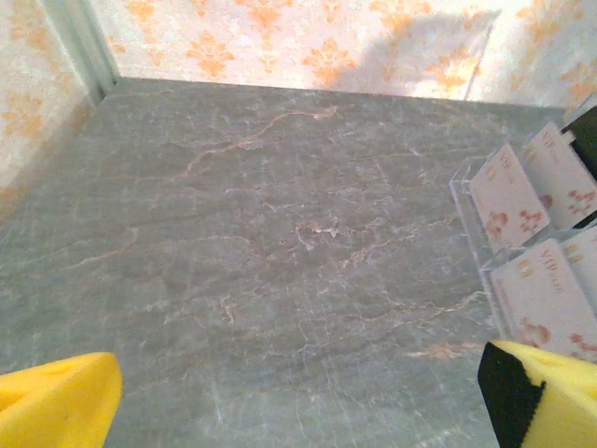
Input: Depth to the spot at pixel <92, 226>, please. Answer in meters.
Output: 0.328 m from the camera.
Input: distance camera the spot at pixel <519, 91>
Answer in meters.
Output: 0.421 m.
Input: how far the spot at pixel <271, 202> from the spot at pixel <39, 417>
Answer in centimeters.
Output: About 28.1 cm.
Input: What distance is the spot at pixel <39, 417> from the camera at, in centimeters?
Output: It's 6.7 cm away.
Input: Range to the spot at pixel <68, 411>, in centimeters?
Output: The spot at pixel <68, 411> sits about 7.5 cm away.
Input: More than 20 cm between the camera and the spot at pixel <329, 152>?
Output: yes
